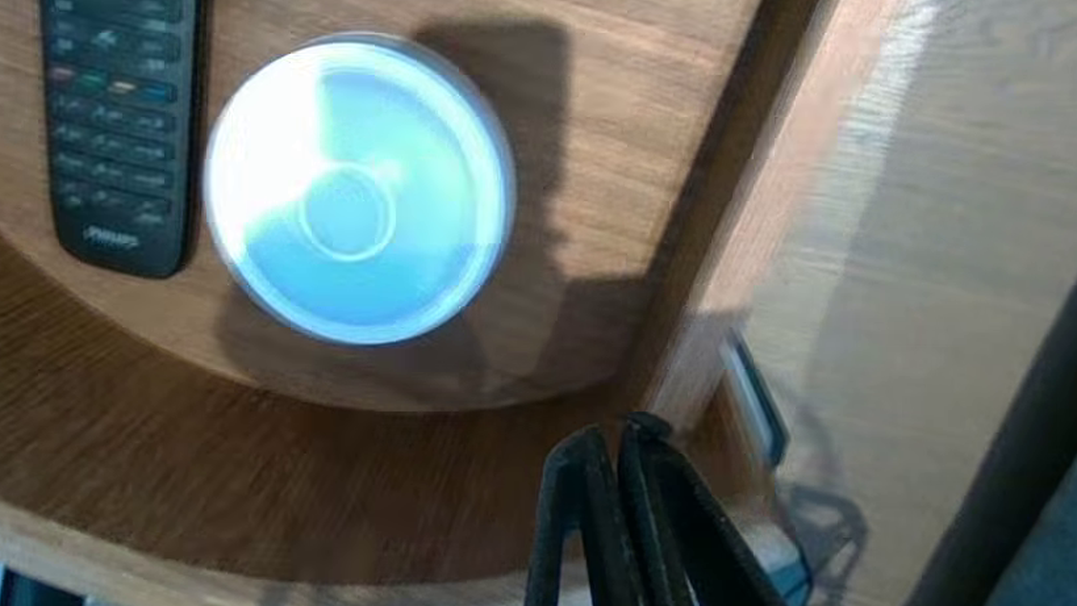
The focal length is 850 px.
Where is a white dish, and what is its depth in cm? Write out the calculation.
Position in the image: (362, 191)
Edge pixels: (248, 77), (471, 300)
Span in pixels = √((471 - 248)² + (300 - 77)²) = 315 px
True span ≈ 8.1 cm
Depth = focal length × true span / span in pixels = 850 × 8.1 / 315 = 21.9 cm
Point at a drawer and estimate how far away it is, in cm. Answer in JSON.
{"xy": [12, 476], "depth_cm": 23.4}
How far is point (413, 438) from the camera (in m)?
0.296
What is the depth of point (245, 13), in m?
0.262
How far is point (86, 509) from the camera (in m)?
0.235
